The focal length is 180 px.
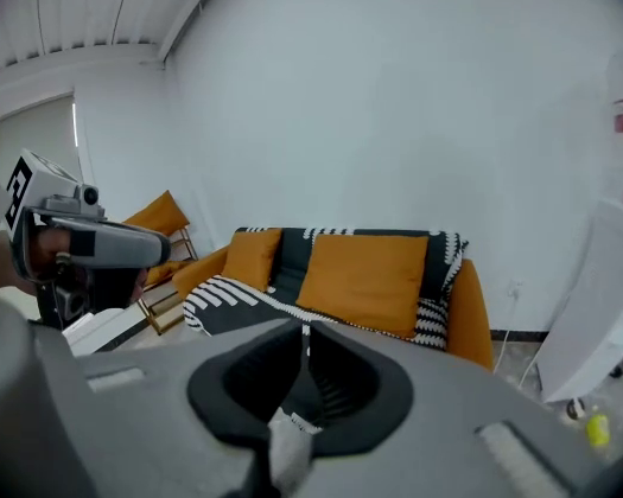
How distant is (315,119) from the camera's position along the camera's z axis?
0.804 m

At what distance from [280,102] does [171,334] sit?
214.5cm

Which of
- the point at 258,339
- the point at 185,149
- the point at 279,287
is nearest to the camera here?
the point at 258,339

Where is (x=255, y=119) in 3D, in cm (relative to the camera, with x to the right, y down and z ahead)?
(-37.4, -87.0, 98.8)

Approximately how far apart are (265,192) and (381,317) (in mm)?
1057

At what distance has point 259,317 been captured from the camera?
2.806 ft

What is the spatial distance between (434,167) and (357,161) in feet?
1.160

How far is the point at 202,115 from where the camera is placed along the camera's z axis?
1252mm

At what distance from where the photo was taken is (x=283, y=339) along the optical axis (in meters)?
0.090

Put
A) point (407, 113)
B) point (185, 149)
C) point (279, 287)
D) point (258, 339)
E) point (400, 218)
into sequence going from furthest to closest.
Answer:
point (185, 149) > point (279, 287) > point (400, 218) > point (407, 113) > point (258, 339)

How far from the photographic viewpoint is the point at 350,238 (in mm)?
816

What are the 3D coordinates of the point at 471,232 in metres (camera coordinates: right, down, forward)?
(0.703, -0.054, 0.636)

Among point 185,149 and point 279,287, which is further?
point 185,149

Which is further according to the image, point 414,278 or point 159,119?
point 159,119

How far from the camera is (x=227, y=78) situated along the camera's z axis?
3.103ft

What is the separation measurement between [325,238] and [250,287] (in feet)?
1.902

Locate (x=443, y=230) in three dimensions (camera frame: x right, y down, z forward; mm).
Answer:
(596, -72, 706)

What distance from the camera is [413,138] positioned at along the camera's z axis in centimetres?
61.6

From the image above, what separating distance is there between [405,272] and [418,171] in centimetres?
43.4

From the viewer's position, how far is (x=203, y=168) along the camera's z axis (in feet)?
5.073

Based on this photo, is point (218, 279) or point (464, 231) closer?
point (464, 231)

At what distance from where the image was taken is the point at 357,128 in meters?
0.721

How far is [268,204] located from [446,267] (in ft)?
3.695
